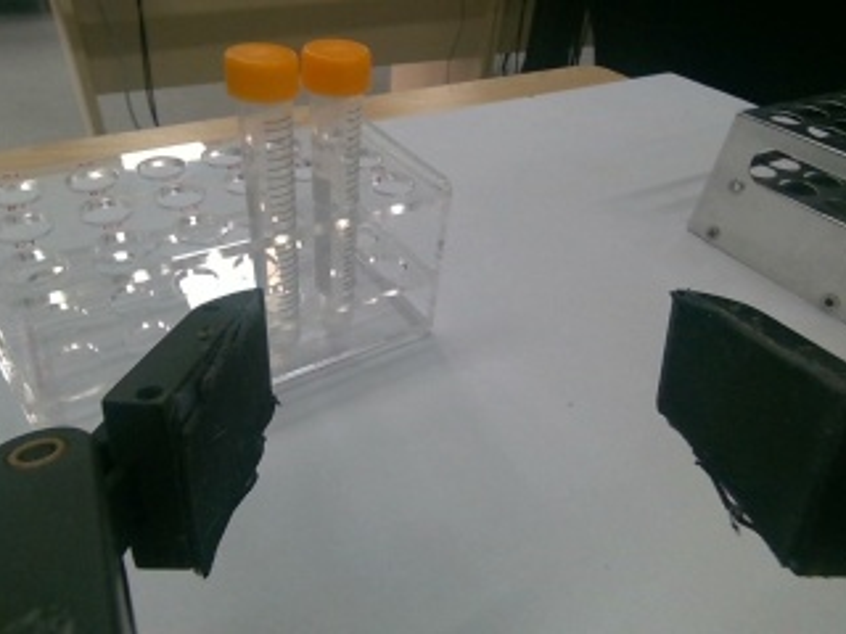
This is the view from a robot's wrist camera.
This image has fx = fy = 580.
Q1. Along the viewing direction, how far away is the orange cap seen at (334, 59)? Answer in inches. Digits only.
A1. 6.5

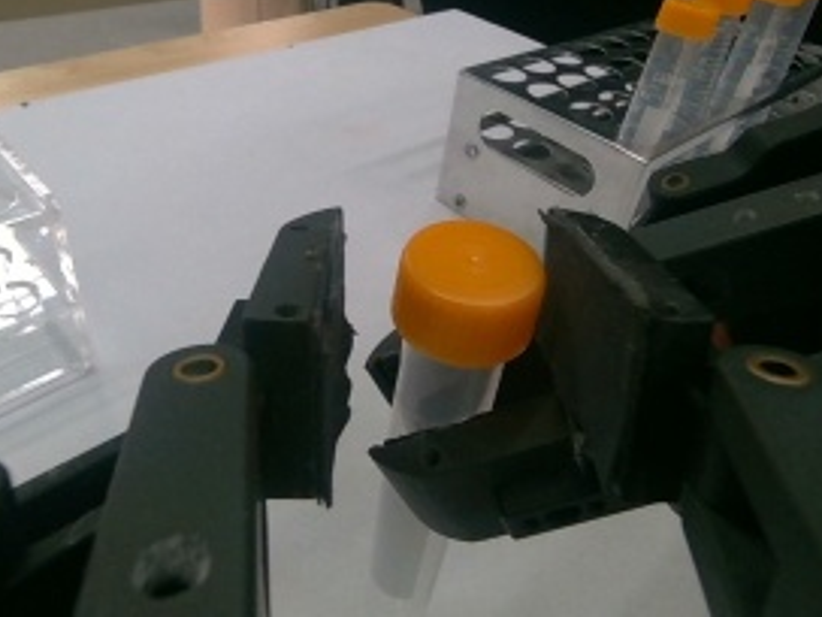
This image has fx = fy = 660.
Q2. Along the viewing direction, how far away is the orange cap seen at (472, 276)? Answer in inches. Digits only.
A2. 3.6

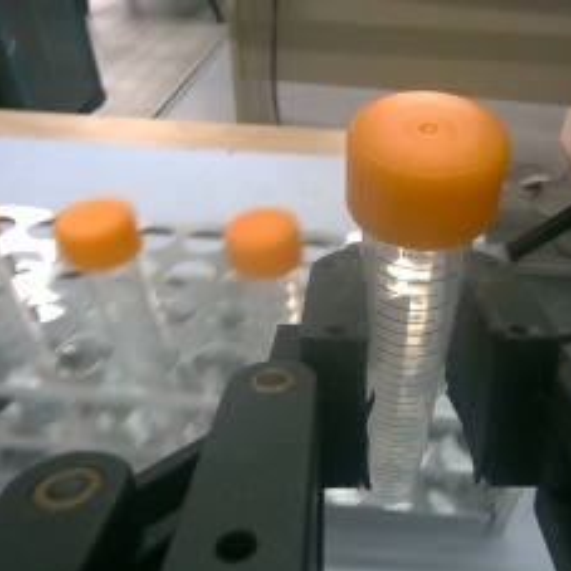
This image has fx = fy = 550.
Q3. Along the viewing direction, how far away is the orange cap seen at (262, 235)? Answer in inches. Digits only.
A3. 5.8

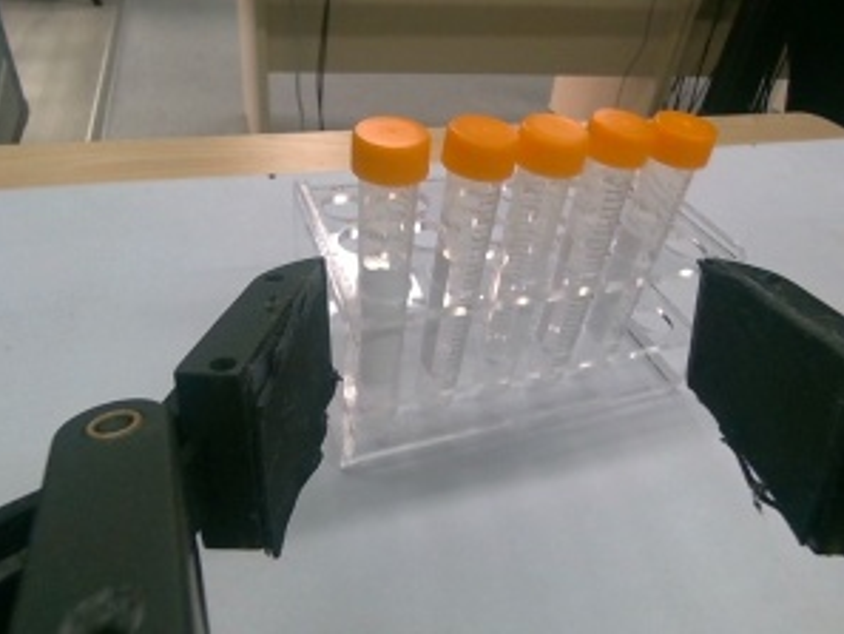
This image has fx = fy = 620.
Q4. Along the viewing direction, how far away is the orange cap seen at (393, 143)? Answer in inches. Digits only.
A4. 6.2

